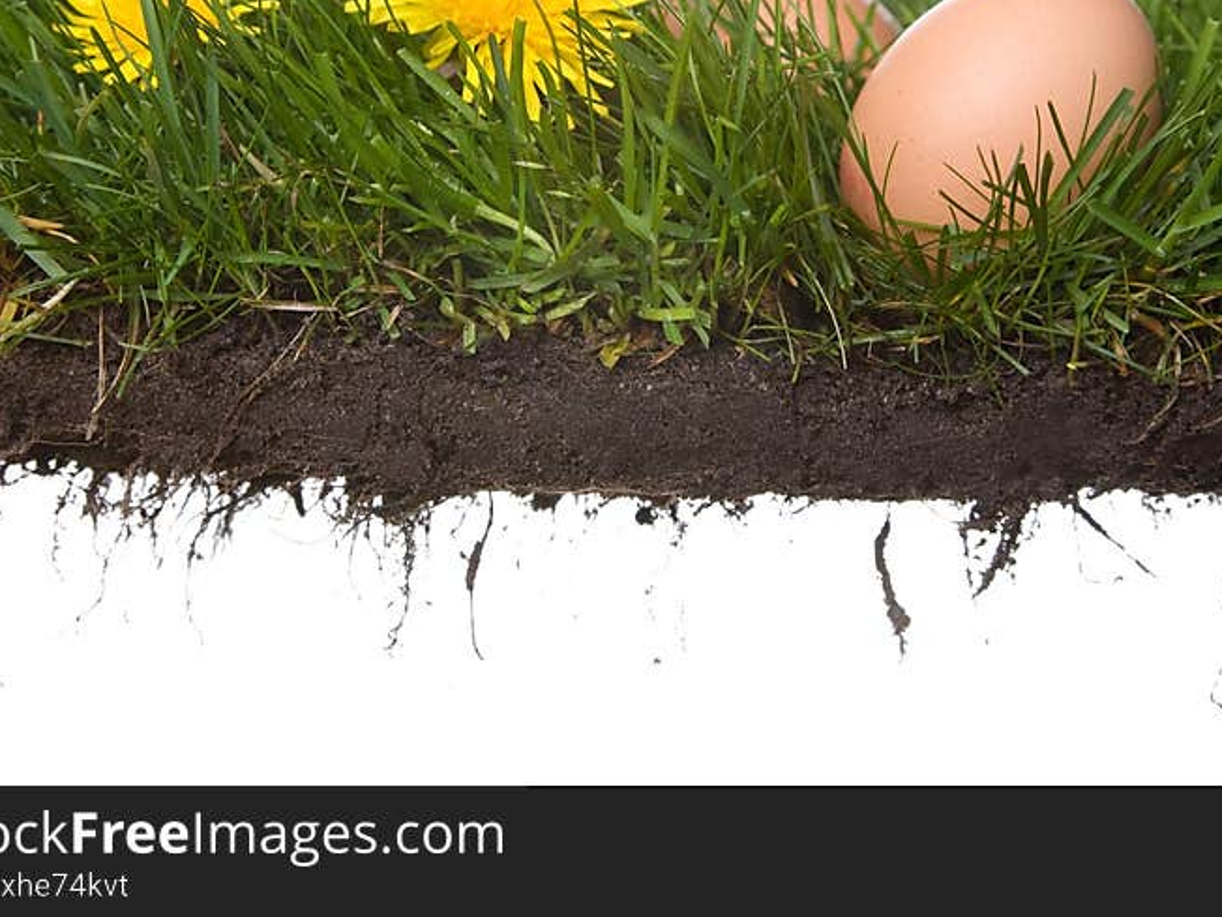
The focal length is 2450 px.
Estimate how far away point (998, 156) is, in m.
0.40
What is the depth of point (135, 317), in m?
0.41
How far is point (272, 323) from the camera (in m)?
0.41
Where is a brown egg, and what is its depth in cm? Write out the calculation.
Position in the image: (996, 92)
Edge pixels: (842, 186), (1138, 10)
Size in the image = √((1138 - 842)² + (186 - 10)²) = 344 px
True size ≈ 5.6 cm
Distance from the camera = focal length × true size / size in the image = 2450 × 5.6 / 344 = 39.9 cm
